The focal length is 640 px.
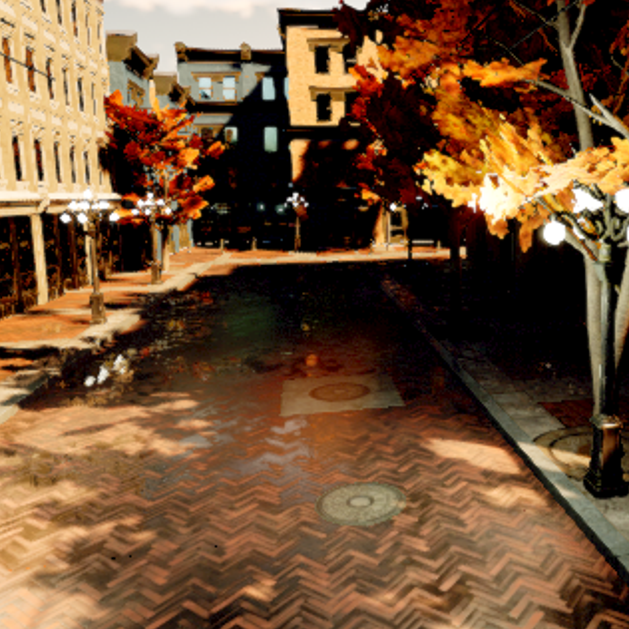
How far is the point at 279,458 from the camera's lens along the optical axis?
9.06m

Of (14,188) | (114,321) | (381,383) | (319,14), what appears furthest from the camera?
(319,14)

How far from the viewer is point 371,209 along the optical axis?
42203mm

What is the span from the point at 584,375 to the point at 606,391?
16.5 ft

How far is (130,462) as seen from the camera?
30.8 feet

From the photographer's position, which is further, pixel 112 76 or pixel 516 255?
pixel 112 76

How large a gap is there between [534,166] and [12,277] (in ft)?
62.5

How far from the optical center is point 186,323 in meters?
19.4

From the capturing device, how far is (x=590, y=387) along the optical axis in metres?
10.6

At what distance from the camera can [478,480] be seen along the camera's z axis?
782 centimetres

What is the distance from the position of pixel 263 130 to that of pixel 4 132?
3330cm

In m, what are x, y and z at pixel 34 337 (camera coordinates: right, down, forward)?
(-6.95, 0.52, 17.93)

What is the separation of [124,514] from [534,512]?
4645 millimetres

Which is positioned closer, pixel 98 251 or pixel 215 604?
pixel 215 604

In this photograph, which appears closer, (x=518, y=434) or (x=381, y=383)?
(x=518, y=434)

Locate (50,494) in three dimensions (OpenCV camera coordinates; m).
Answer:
(-3.11, 2.17, 8.61)

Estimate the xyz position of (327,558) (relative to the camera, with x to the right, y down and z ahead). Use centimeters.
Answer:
(18, 239, 651)

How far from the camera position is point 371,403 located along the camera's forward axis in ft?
36.3

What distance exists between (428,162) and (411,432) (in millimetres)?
4093

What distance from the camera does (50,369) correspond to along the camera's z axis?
1433 cm

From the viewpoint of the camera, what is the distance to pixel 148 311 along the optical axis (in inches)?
843

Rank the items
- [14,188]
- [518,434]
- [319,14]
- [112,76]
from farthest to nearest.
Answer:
[319,14] > [112,76] > [14,188] > [518,434]

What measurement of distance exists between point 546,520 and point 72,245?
23.4 meters
